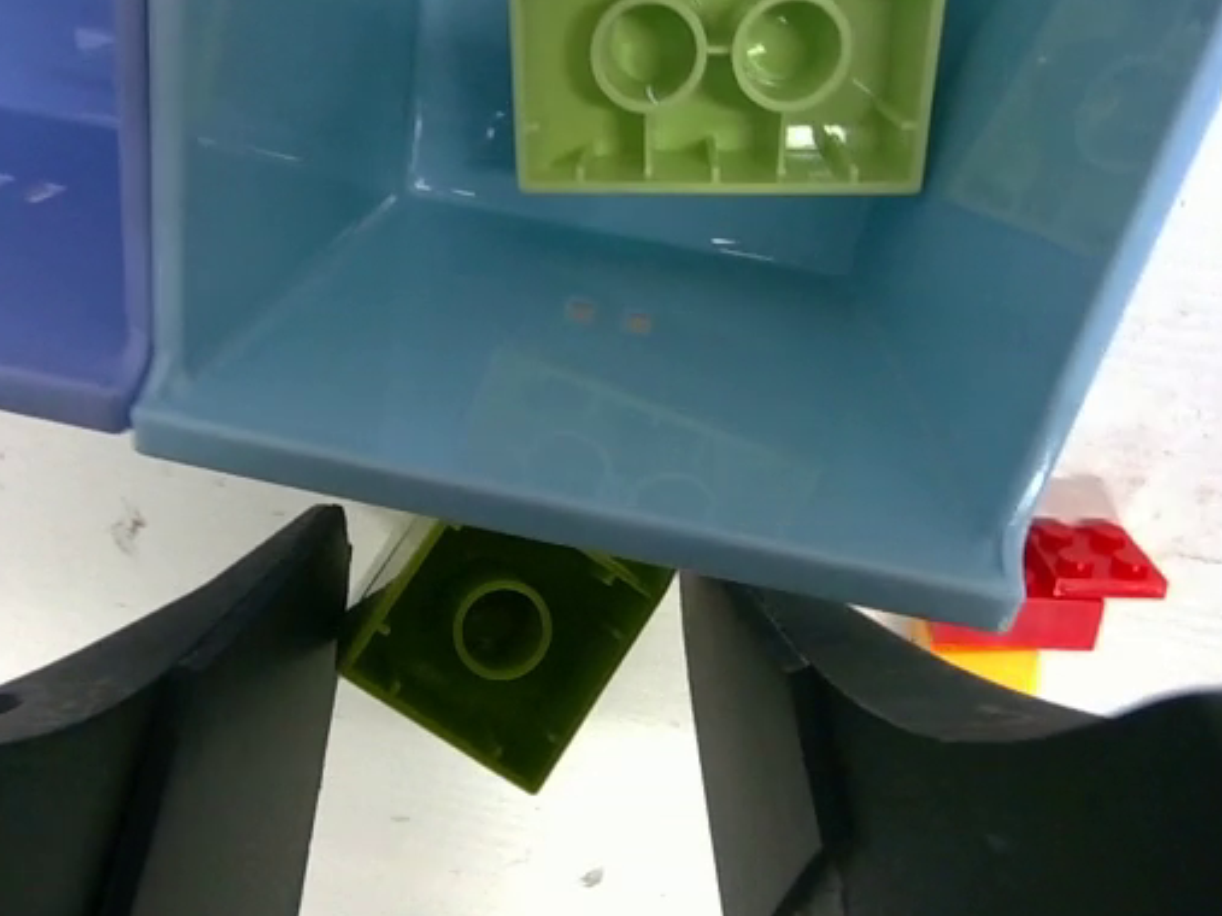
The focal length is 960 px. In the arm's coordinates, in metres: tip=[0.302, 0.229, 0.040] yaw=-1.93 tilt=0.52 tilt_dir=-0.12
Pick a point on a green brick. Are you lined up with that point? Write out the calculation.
Green brick: at (714, 47)
Going straight down, the gripper lands at: (516, 520)
Gap right in the picture: about 0.027 m
Gap up in the picture: about 0.070 m
Picture right, in the arm's axes = (cos(yaw), sin(yaw)) = (cos(-1.93), sin(-1.93)) = (-0.352, -0.936)
Picture up, in the arm's axes = (-sin(yaw), cos(yaw)) = (0.936, -0.352)
Move = gap right * picture right + gap up * picture up = 0.027 * (-0.352, -0.936) + 0.070 * (0.936, -0.352) = (0.056, -0.050) m
Target = tip + move = (0.302, 0.229) + (0.056, -0.050) = (0.358, 0.179) m
Length of the move = sqrt(0.056^2 + (-0.050)^2) = 0.075 m
Lined up (within 0.02 m)? 0.075 >= 0.02, so no
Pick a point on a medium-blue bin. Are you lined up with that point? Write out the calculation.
Medium-blue bin: at (815, 396)
Going straight down, the gripper lands at: (516, 520)
Gap right in the picture: about 0.038 m
Gap up in the picture: about 0.036 m
Picture right, in the arm's axes = (cos(yaw), sin(yaw)) = (cos(-1.93), sin(-1.93)) = (-0.352, -0.936)
Picture up, in the arm's axes = (-sin(yaw), cos(yaw)) = (0.936, -0.352)
Move = gap right * picture right + gap up * picture up = 0.038 * (-0.352, -0.936) + 0.036 * (0.936, -0.352) = (0.020, -0.048) m
Target = tip + move = (0.302, 0.229) + (0.020, -0.048) = (0.322, 0.181) m
Length of the move = sqrt(0.020^2 + (-0.048)^2) = 0.052 m
Lined up (within 0.02 m)? 0.052 >= 0.02, so no
